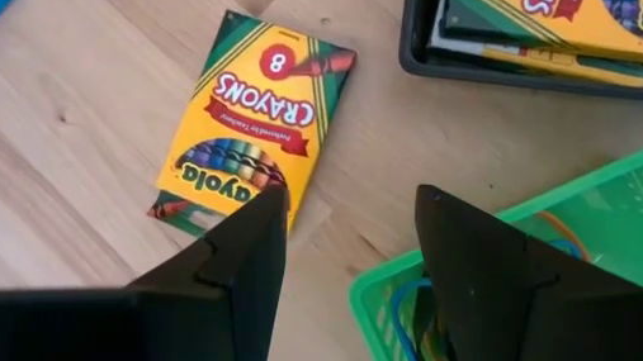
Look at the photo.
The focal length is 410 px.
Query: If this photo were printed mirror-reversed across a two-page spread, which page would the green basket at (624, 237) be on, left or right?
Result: Left.
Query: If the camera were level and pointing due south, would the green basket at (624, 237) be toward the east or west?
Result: West.
